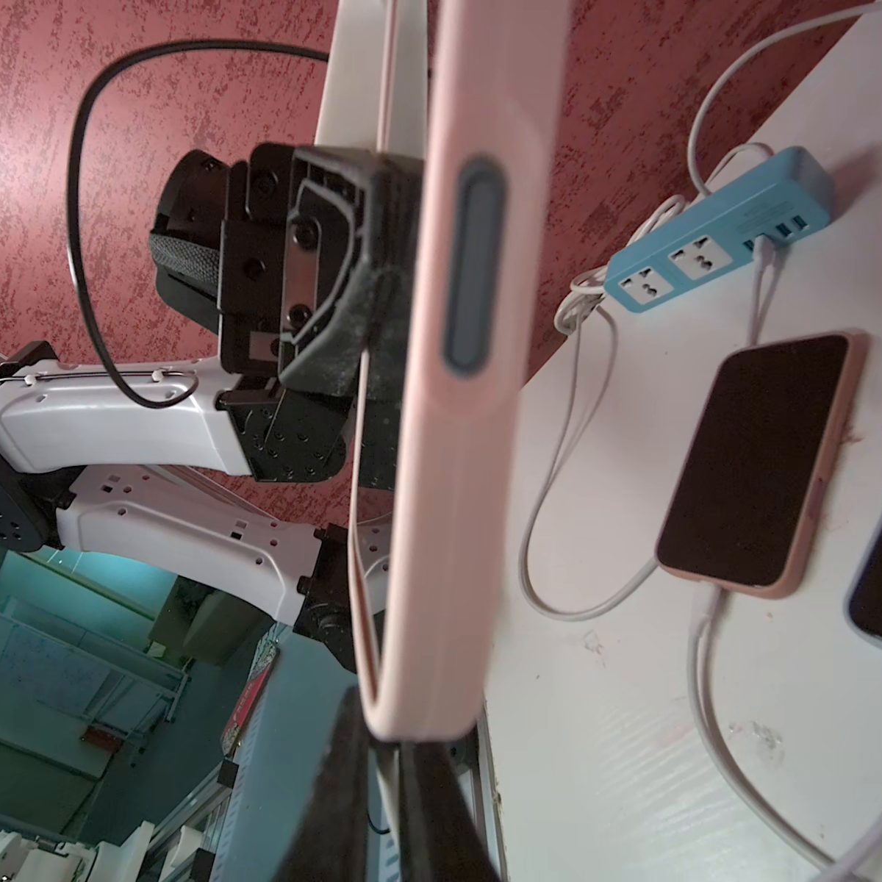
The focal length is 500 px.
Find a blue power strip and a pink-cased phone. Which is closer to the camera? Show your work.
Blue power strip: at (776, 203), depth ≈ 33.6 cm
Pink-cased phone: at (501, 41), depth ≈ 4.5 cm
Depths: 4.5 < 33.6
Closer: pink-cased phone
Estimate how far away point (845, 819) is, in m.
0.190
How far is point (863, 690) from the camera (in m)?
0.204
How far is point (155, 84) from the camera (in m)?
0.523
